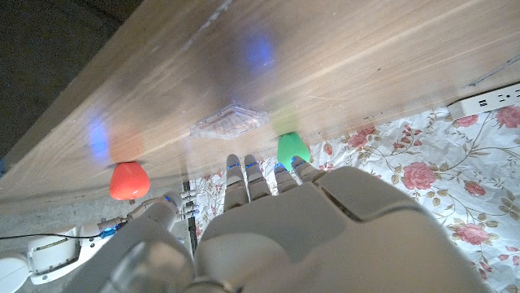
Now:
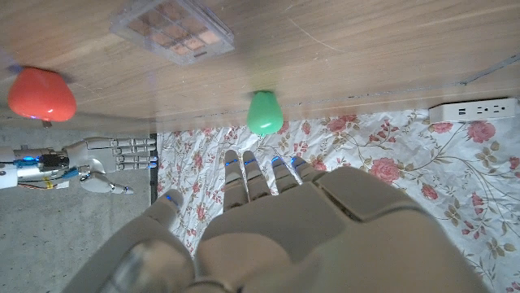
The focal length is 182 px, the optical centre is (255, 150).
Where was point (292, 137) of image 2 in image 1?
[316, 161]
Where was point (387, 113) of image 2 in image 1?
[406, 119]
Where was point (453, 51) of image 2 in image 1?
[449, 74]
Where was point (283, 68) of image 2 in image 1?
[305, 118]
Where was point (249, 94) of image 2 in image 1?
[276, 138]
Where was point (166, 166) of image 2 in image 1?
[202, 210]
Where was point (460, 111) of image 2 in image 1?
[481, 103]
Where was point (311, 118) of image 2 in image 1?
[331, 138]
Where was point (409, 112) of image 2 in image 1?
[428, 113]
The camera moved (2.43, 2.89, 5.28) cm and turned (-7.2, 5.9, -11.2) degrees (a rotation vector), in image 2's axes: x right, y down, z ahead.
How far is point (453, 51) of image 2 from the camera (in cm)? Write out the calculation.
Same point in image 1: (449, 74)
Lens distortion: small, but non-square pixels can throw off triangulation
Estimated depth ≈ 21.7 cm
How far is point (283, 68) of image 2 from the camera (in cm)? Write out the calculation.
Same point in image 1: (305, 118)
Lens distortion: small, but non-square pixels can throw off triangulation
Estimated depth ≈ 24.8 cm
